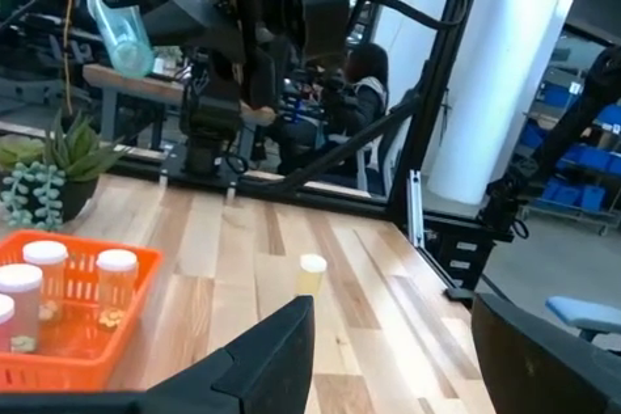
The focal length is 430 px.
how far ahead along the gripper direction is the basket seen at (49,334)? 18.0 cm.
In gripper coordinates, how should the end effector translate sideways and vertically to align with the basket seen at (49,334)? Left: 24.8 cm and down: 12.2 cm.
